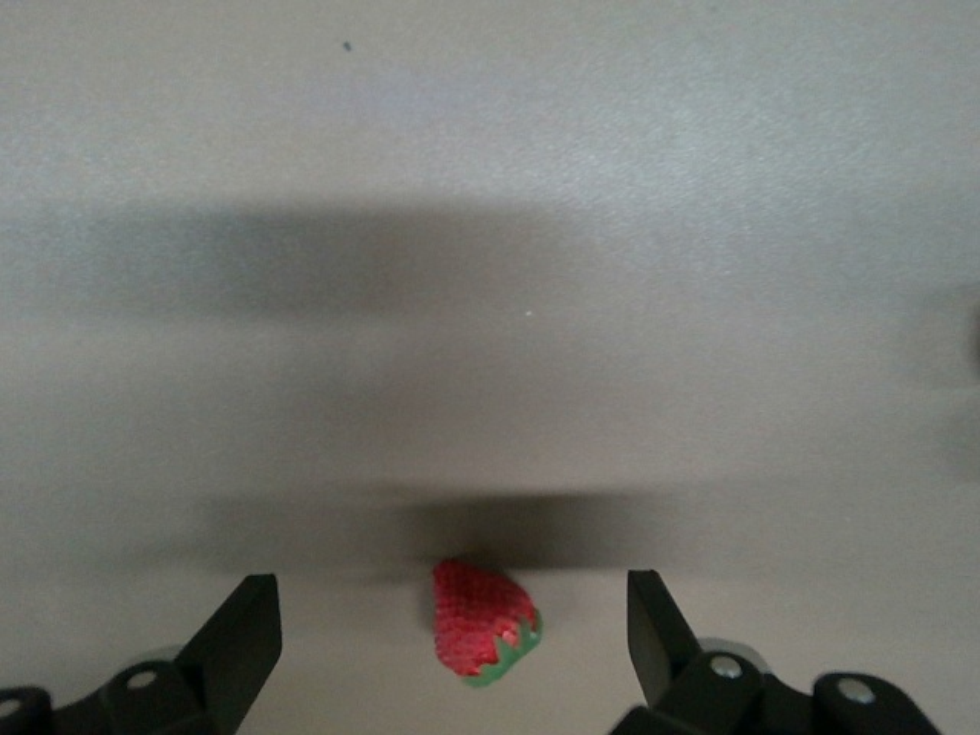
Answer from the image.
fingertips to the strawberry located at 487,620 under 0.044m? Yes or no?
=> yes
